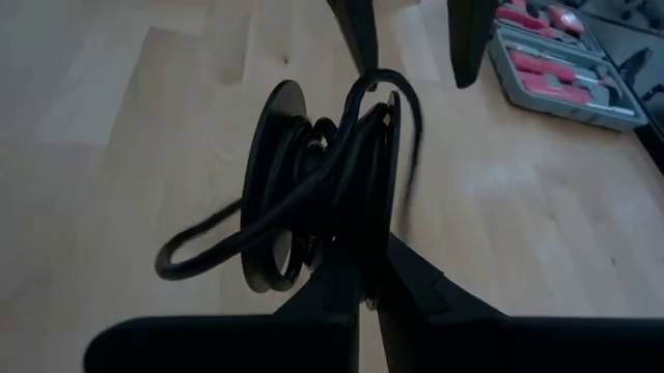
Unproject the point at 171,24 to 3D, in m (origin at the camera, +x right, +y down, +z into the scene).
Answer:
(-0.150, -0.151, 0.307)

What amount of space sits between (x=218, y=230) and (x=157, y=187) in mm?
52

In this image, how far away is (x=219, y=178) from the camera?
0.24 m

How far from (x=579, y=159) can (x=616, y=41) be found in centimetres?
317.0

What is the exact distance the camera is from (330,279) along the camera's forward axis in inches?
2.81

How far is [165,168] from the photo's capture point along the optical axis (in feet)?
0.77

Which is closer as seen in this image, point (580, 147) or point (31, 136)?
point (31, 136)

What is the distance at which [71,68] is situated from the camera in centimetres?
25.3

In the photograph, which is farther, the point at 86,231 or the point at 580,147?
the point at 580,147

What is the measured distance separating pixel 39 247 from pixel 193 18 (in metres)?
0.24

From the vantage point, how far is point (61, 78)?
248 millimetres

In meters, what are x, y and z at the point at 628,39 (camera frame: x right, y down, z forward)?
(2.381, -1.209, 2.718)

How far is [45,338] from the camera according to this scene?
0.17 meters

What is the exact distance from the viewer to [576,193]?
351 mm

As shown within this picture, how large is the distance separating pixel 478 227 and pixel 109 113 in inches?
12.01

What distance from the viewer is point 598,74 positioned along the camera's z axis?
1.532 ft

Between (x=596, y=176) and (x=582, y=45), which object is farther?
(x=582, y=45)

